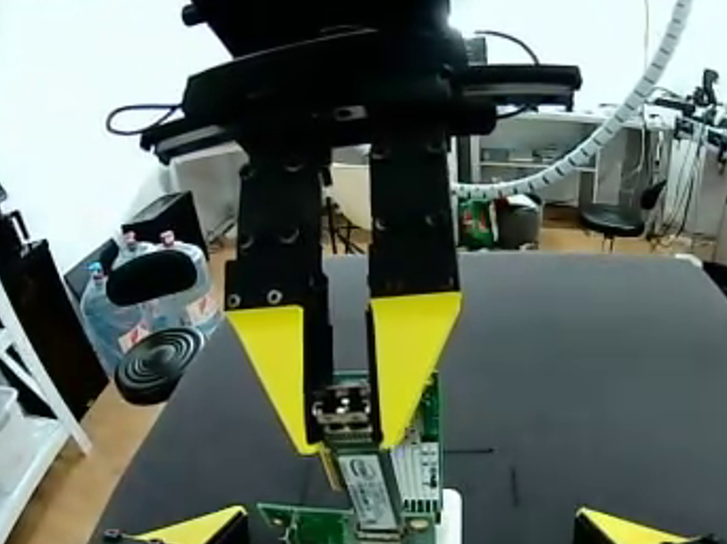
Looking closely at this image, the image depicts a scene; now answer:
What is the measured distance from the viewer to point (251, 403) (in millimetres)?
416

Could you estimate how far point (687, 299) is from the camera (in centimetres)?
47.4

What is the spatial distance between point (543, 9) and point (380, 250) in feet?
9.845

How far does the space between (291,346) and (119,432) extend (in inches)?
68.41

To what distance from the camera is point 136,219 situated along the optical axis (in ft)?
7.458

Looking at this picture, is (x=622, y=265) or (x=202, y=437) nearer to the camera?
(x=202, y=437)

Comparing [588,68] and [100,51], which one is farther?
[588,68]

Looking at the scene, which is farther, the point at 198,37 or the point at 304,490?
the point at 198,37

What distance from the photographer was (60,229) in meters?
1.898

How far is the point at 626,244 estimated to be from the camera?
7.681 feet

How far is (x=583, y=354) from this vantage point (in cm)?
41.2

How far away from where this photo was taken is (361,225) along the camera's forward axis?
187.6cm

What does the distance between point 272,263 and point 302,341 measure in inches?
1.01

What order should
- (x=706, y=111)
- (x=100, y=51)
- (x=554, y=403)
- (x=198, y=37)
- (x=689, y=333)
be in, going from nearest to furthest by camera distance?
(x=554, y=403) < (x=689, y=333) < (x=706, y=111) < (x=100, y=51) < (x=198, y=37)

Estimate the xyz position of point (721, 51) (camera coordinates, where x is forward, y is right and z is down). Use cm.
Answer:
(200.2, 227.6, -164.8)

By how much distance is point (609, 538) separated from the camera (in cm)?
7.0

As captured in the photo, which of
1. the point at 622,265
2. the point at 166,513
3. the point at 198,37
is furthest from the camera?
the point at 198,37

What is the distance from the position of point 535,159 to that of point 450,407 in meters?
2.481

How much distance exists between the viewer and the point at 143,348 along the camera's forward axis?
126.6 centimetres

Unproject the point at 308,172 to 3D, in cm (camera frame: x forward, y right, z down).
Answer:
(13.9, -1.8, -3.2)

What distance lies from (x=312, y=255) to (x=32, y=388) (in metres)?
1.685

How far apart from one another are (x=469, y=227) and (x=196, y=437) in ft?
7.010

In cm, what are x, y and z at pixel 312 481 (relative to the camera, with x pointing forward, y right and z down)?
(32.2, -4.3, 16.3)
